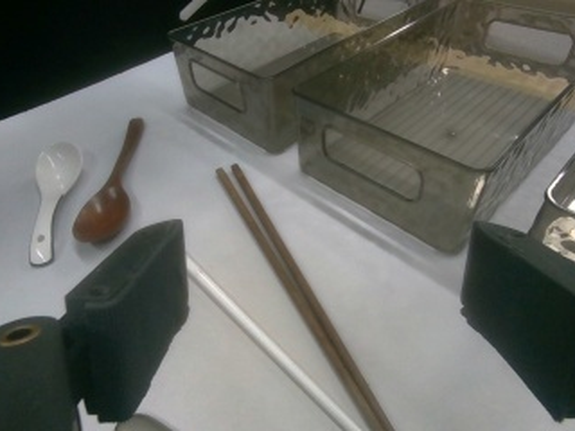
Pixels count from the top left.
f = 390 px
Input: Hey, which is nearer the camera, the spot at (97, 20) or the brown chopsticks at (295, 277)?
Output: brown chopsticks at (295, 277)
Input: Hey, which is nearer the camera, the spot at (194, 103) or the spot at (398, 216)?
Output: spot at (398, 216)
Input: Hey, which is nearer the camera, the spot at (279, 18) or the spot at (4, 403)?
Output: spot at (4, 403)
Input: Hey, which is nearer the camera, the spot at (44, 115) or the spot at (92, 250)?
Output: spot at (92, 250)
